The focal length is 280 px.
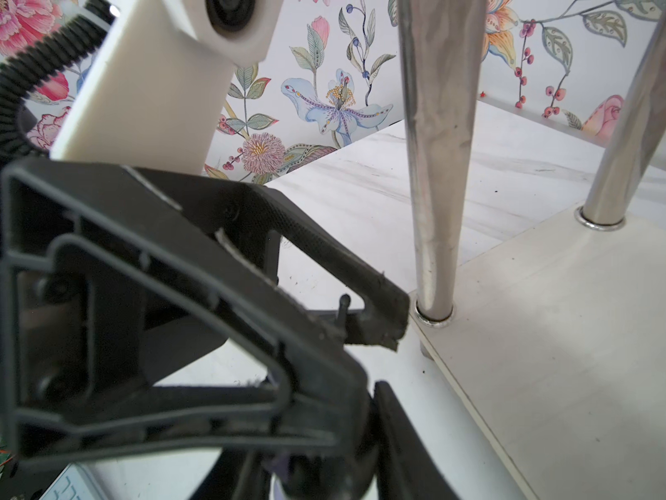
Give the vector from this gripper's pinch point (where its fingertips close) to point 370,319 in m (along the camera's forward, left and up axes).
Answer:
(0.002, -0.018, 0.024)

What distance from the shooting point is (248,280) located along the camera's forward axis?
0.055 metres

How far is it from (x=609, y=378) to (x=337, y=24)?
0.553 meters

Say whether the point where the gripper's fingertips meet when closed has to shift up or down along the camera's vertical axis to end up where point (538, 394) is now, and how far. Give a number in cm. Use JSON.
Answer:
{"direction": "down", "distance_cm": 3.4}

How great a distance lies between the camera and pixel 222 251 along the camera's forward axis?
0.195ft

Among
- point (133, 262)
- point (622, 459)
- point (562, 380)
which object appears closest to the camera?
point (133, 262)

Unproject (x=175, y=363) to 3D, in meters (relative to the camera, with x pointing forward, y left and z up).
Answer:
(0.103, 0.059, -0.039)

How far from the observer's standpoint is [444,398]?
24.4 cm

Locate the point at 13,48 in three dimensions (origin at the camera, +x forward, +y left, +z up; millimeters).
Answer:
(349, 437, 257)

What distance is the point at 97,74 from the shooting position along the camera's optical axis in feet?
0.231

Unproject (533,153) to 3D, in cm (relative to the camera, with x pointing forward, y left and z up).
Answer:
(40.9, -28.8, 13.1)

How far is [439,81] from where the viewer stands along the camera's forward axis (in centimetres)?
10.6

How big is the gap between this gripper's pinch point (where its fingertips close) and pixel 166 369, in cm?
5.5

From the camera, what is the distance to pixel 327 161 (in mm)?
528

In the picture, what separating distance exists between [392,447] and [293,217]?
0.075 metres

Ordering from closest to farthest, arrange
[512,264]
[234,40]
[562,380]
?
[234,40]
[562,380]
[512,264]

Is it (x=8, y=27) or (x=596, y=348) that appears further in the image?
(x=8, y=27)

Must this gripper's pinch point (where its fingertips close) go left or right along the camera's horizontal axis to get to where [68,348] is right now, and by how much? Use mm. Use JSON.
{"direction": "left", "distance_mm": 57}

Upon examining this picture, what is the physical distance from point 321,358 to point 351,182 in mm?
440

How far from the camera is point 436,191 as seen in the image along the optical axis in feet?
0.453

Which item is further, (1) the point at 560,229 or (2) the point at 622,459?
(1) the point at 560,229

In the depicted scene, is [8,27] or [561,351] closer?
[561,351]

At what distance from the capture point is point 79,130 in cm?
7.2

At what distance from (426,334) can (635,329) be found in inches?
4.87

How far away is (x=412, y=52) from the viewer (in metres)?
0.099

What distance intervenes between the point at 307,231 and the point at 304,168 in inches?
17.92

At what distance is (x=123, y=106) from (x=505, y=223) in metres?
0.378
